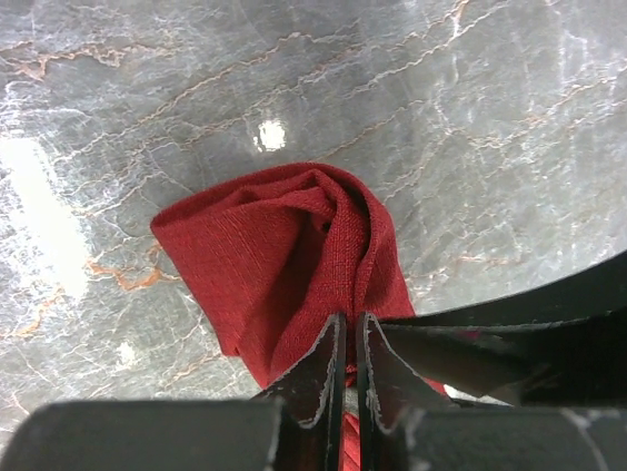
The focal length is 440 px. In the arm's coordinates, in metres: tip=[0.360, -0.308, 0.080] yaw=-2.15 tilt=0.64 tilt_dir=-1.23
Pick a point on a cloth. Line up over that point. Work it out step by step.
Cloth: at (282, 247)
Spot straight below the gripper: (344, 314)
Gap right in the image ≈ -0.014 m
Gap up in the image ≈ 0.020 m
Image right, in the arm's axes = (cos(yaw), sin(yaw)) = (cos(-2.15), sin(-2.15)) = (-0.547, -0.837)
Image up, in the arm's axes = (-sin(yaw), cos(yaw)) = (0.837, -0.547)
Move = gap right · image right + gap up · image up = -0.014 · (-0.547, -0.837) + 0.020 · (0.837, -0.547) = (0.024, 0.001) m
Target = tip + move = (0.360, -0.308) + (0.024, 0.001) = (0.384, -0.307) m
Distance to move = √(0.024² + 0.001²) = 0.024 m
Lined up before the move (within 0.02 m)? 0.024 ≥ 0.02, so no
